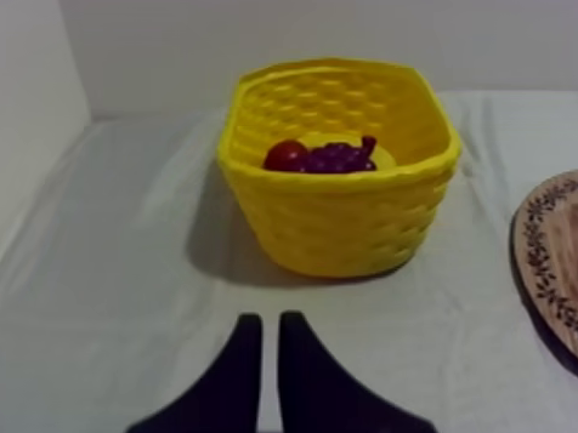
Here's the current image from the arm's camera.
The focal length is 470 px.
- Depth of the spot at pixel (x=75, y=53) from the viewer in inches?
- approximately 25.4 inches
- From where this photo was taken, how far away is the cloth located at (x=94, y=294) in inches?
- approximately 16.0 inches
- how far away is the short stem located at (x=370, y=143) from the camera in this shot
I need it in inches.
- approximately 18.6 inches
